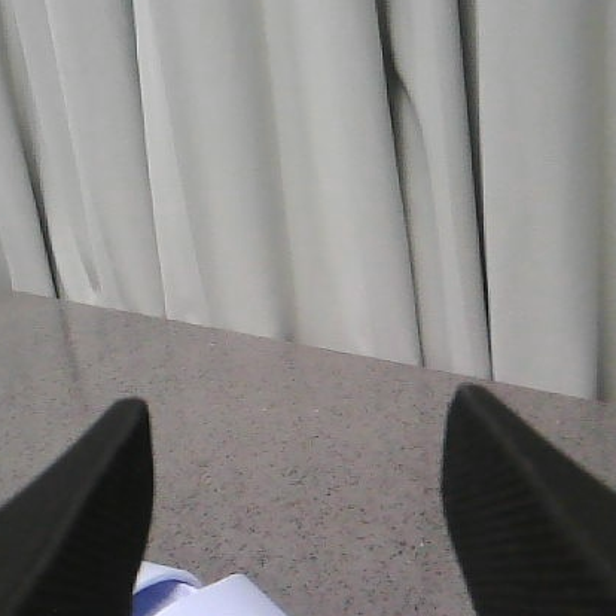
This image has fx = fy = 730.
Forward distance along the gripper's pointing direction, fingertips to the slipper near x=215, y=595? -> 11.3 cm
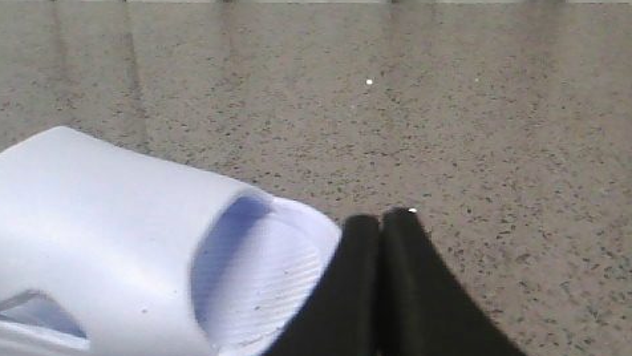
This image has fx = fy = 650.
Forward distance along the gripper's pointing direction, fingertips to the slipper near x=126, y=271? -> 7.0 cm
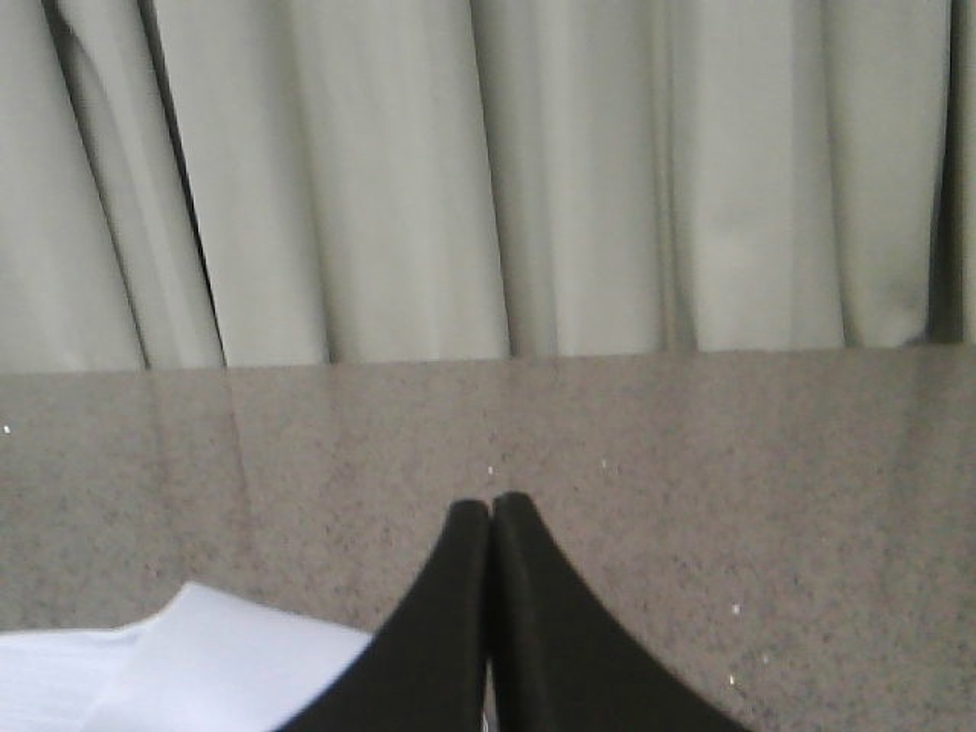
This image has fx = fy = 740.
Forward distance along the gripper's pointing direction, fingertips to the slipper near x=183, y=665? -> 10.4 cm
